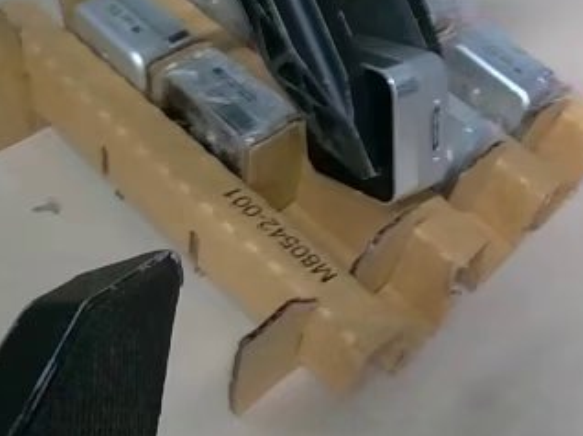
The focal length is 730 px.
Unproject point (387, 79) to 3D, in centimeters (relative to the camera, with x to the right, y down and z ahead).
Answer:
(2.6, -3.7, 19.5)

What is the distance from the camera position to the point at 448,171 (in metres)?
0.228

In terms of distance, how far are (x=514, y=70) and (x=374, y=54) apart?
8.0cm

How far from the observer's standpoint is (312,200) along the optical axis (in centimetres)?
24.8

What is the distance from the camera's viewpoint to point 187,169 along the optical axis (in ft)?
0.765

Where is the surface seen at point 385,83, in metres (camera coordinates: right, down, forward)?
(0.026, -0.036, 0.195)

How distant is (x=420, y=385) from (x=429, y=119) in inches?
3.48

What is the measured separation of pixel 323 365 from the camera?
0.214 m

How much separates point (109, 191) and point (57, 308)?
8.08 inches

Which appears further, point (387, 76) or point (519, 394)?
point (519, 394)

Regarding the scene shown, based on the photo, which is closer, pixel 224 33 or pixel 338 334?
pixel 338 334

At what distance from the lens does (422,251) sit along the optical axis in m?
0.223

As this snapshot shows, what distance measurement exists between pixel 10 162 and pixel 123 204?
4.6cm

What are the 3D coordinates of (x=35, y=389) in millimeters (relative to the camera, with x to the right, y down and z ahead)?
(-22, 15, 66)

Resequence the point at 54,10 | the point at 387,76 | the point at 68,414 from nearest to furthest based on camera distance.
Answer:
the point at 68,414
the point at 387,76
the point at 54,10

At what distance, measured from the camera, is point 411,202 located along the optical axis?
0.232 metres

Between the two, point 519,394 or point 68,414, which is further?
point 519,394

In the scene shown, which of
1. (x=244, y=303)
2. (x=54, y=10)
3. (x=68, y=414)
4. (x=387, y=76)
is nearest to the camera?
(x=68, y=414)

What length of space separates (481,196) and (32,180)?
161 mm

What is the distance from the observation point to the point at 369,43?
21.7 cm

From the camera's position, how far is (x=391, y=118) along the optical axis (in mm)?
198

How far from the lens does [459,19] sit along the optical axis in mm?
283

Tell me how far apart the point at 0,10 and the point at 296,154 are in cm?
11.3
